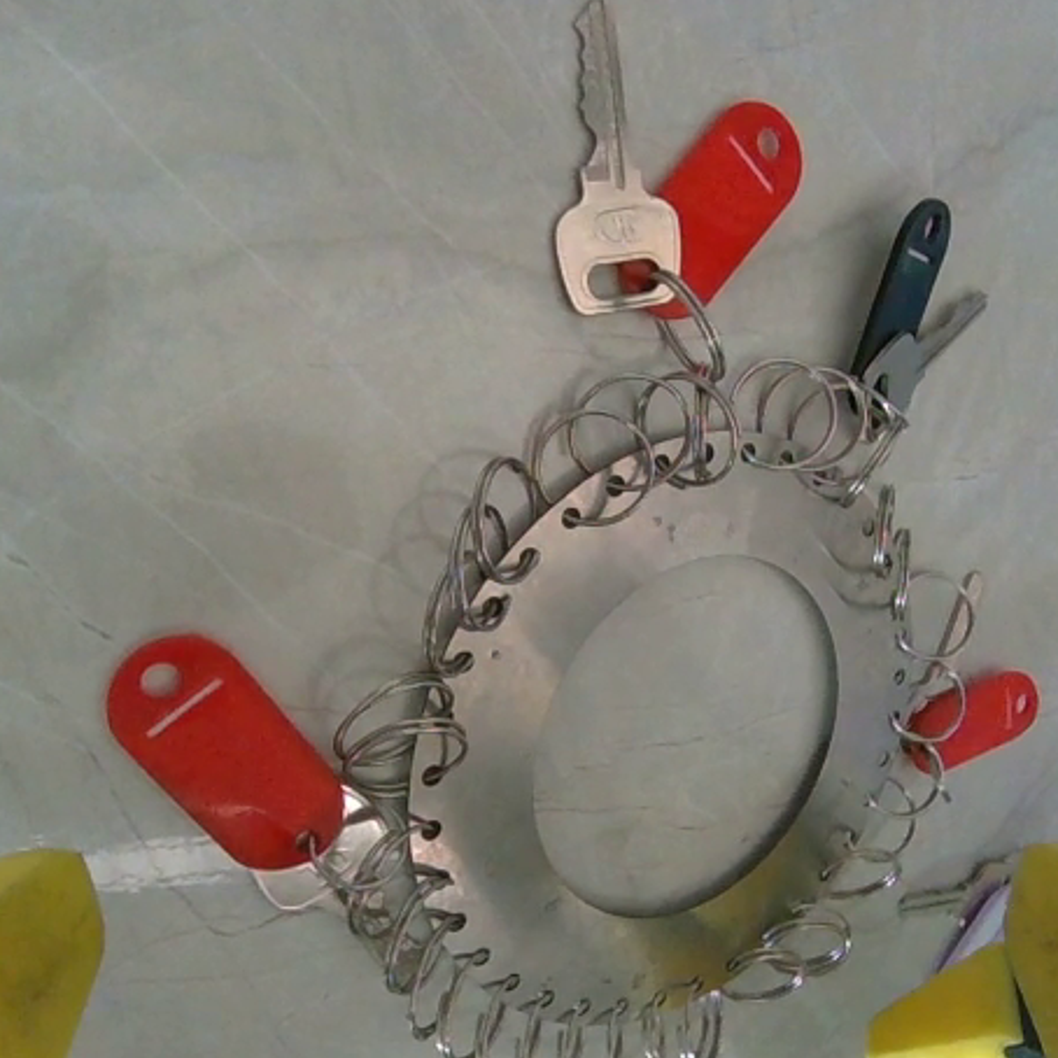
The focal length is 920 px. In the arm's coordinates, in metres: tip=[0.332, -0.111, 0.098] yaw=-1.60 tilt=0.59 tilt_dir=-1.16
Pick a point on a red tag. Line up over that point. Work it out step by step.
Red tag: at (196, 721)
Going straight down, the gripper lands at: (308, 668)
Error right in the image ≈ -0.020 m
Error up in the image ≈ -0.005 m
Image right, in the arm's axes = (cos(yaw), sin(yaw)) = (cos(-1.60), sin(-1.60)) = (-0.029, -1.000)
Image up, in the arm's axes = (-sin(yaw), cos(yaw)) = (1.000, -0.029)
Move = error right × image right + error up × image up = -0.020 × (-0.029, -1.000) + (-0.005) × (1.000, -0.029) = (-0.004, 0.020) m
New position = tip + move = (0.332, -0.111) + (-0.004, 0.020) = (0.328, -0.091) m
Distance to move = √((-0.004)² + 0.020²) = 0.02040 m
Already lined up (within 0.02 m)? 0.02040 ≥ 0.02, so no
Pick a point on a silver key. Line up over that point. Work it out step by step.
Silver key: at (616, 224)
Going straight down, the gripper lands at: (308, 668)
Error right in the image ≈ 0.062 m
Error up in the image ≈ 0.077 m
Image right, in the arm's axes = (cos(yaw), sin(yaw)) = (cos(-1.60), sin(-1.60)) = (-0.029, -1.000)
Image up, in the arm's axes = (-sin(yaw), cos(yaw)) = (1.000, -0.029)
Move = error right × image right + error up × image up = 0.062 × (-0.029, -1.000) + 0.077 × (1.000, -0.029) = (0.075, -0.064) m
New position = tip + move = (0.332, -0.111) + (0.075, -0.064) = (0.407, -0.175) m
Distance to move = √(0.075² + (-0.064)²) = 0.099 m
Already lined up (within 0.02 m)? 0.099 ≥ 0.02, so no
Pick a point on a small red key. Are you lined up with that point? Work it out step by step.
Small red key: at (1000, 697)
Going straight down, the gripper lands at: (308, 668)
Error right in the image ≈ 0.195 m
Error up in the image ≈ -0.044 m
Image right, in the arm's axes = (cos(yaw), sin(yaw)) = (cos(-1.60), sin(-1.60)) = (-0.029, -1.000)
Image up, in the arm's axes = (-sin(yaw), cos(yaw)) = (1.000, -0.029)
Move = error right × image right + error up × image up = 0.195 × (-0.029, -1.000) + (-0.044) × (1.000, -0.029) = (-0.050, -0.194) m
New position = tip + move = (0.332, -0.111) + (-0.050, -0.194) = (0.282, -0.305) m
Distance to move = √((-0.050)² + (-0.194)²) = 0.200 m
Lined up (within 0.02 m)? 0.200 ≥ 0.02, so no
